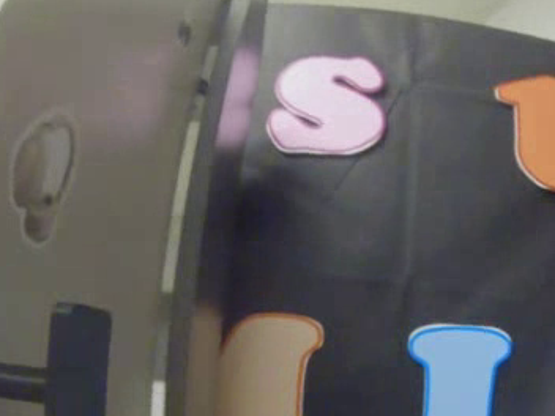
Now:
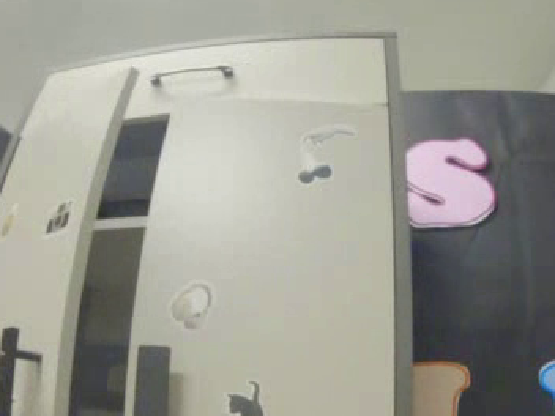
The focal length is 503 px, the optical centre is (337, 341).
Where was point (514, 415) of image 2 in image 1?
[374, 385]
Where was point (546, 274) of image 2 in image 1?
[431, 223]
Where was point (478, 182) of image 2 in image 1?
[367, 106]
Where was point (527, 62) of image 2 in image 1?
[463, 3]
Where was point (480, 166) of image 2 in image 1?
[372, 89]
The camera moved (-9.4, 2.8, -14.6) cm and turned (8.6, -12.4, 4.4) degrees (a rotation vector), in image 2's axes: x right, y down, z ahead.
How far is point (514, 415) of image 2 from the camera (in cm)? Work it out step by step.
In image 1: (374, 385)
Lens distortion: too large to triangulate
Depth ≈ 84.9 cm
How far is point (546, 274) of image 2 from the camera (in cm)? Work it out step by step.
In image 1: (431, 223)
Lens distortion: too large to triangulate
Depth ≈ 89.4 cm
